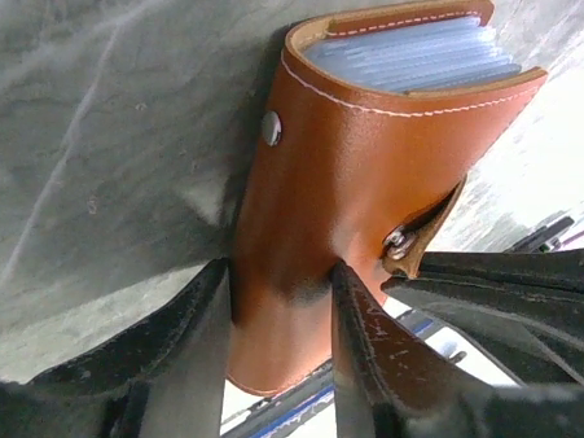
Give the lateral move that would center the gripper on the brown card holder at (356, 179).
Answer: right 0.016m
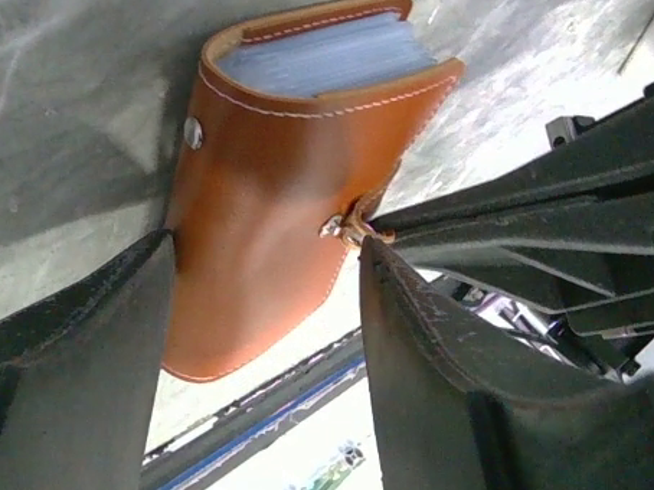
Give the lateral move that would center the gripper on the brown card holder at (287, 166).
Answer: right 0.005m
